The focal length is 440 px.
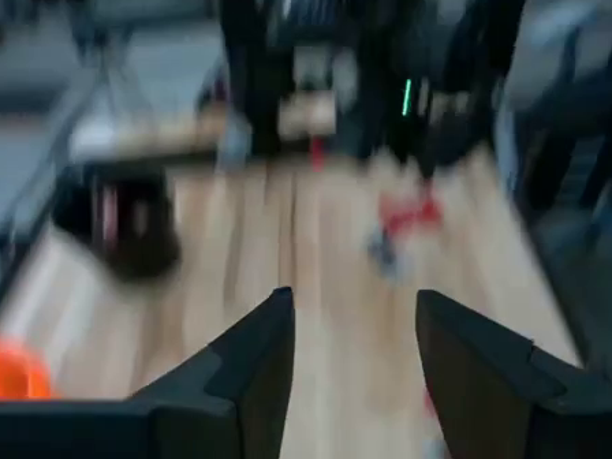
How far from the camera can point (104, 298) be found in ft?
2.001

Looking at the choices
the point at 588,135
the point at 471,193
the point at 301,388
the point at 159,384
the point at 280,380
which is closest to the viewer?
the point at 159,384

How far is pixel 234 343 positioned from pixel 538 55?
1.432 metres

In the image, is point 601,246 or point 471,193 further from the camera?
point 601,246

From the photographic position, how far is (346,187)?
696 millimetres

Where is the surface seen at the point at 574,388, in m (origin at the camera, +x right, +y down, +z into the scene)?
(0.037, 0.022, 0.059)

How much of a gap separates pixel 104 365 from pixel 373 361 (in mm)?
323

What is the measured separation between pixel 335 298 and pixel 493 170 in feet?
1.094

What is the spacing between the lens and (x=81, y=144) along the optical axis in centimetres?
86.5

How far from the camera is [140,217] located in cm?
65.2

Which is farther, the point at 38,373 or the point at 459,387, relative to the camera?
the point at 38,373

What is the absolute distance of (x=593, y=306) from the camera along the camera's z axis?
1.386 meters

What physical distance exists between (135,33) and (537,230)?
891mm

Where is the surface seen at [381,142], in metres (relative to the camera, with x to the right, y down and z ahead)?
(0.081, -0.092, 0.468)

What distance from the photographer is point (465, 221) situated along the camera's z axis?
61.4cm

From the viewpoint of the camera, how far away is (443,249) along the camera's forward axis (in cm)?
58.7

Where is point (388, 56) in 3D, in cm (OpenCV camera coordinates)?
(7.5, -15.7, 40.0)

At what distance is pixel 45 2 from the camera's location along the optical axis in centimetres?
402.0

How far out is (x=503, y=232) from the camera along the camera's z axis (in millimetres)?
592

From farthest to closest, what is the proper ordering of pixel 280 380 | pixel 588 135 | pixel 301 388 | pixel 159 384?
pixel 588 135 > pixel 301 388 > pixel 280 380 > pixel 159 384

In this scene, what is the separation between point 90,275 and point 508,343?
66.7cm

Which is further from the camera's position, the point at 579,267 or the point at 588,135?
the point at 579,267

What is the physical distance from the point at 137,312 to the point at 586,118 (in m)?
0.744
